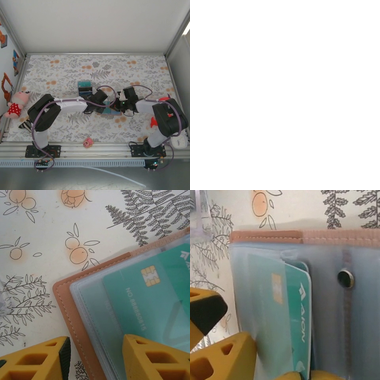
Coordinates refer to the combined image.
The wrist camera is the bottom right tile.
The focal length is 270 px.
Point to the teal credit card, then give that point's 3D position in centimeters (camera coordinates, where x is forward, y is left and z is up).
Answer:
[291,320], at (10.4, -0.3, -1.4)

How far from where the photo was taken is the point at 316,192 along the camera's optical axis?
9.7cm

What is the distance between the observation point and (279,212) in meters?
0.117

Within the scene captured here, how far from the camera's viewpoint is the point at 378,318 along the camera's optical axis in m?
0.082

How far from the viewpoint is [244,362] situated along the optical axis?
0.120 meters

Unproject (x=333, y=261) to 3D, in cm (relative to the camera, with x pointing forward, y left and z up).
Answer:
(9.4, -1.7, 0.8)

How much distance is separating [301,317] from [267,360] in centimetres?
4.6

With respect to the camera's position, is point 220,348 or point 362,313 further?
point 220,348

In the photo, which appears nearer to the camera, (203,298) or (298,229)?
(298,229)

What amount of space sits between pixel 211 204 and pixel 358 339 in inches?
4.90

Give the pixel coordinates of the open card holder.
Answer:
[359, 236]

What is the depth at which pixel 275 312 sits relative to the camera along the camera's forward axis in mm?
117

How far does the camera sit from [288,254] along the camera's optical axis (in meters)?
0.111

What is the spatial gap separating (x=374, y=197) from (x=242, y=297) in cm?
9.2

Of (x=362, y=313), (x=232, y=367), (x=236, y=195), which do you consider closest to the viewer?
(x=362, y=313)

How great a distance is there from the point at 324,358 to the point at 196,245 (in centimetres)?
13.7

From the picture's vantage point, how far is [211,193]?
0.164 metres

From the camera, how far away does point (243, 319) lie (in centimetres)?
15.4

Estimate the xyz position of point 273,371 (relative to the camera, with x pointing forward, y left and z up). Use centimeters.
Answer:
(12.7, 0.5, -4.1)
